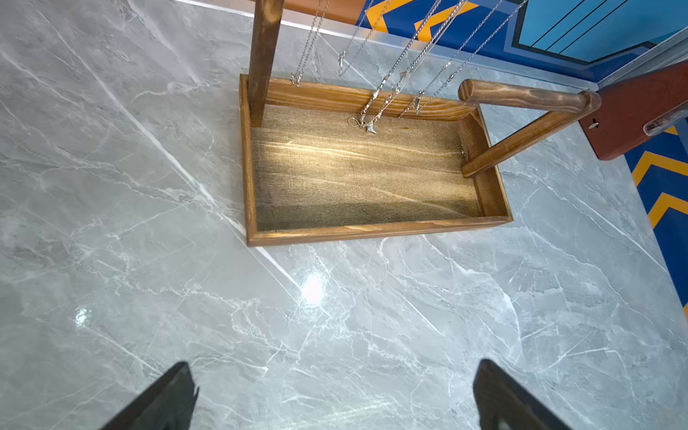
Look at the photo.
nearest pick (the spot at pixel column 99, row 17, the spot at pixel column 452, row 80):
spot at pixel column 99, row 17
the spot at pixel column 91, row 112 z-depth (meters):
0.25
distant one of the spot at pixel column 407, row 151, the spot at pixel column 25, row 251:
spot at pixel column 407, row 151
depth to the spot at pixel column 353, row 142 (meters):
0.34
